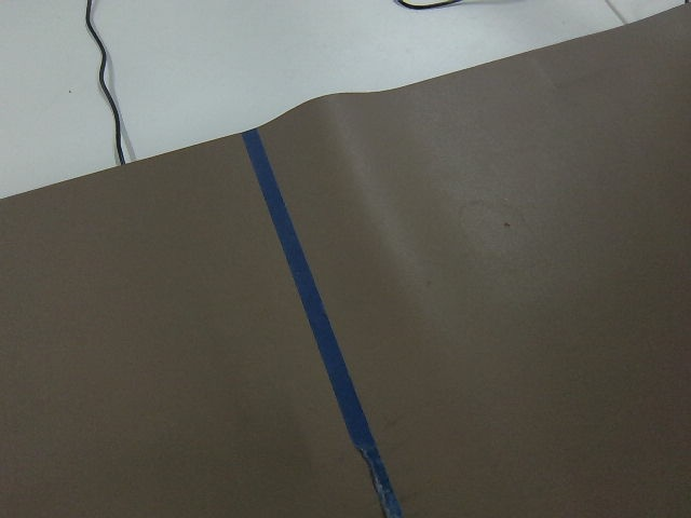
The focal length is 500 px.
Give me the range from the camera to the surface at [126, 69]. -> It's about 18.6 in away.
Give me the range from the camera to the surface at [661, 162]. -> It's about 12.2 in away.
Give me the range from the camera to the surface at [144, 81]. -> It's about 18.3 in away.
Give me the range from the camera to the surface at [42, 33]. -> It's about 19.2 in away.
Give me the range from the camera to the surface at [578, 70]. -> It's about 13.4 in away.
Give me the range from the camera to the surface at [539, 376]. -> It's about 10.0 in away.
